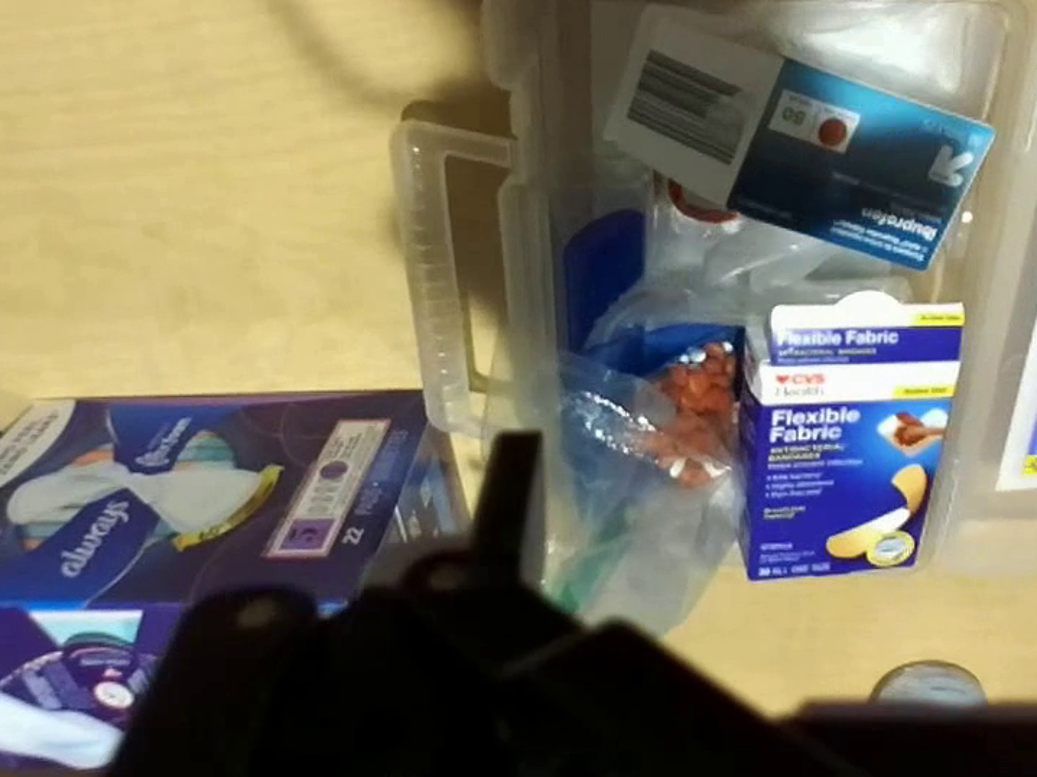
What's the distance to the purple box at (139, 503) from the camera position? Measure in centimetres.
I'd say 42.7 cm.
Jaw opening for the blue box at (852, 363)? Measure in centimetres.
Around 7.9 cm across.
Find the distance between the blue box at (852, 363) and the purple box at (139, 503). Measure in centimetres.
approx 28.7 cm
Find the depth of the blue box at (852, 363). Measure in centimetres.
About 38.4 cm from the camera.
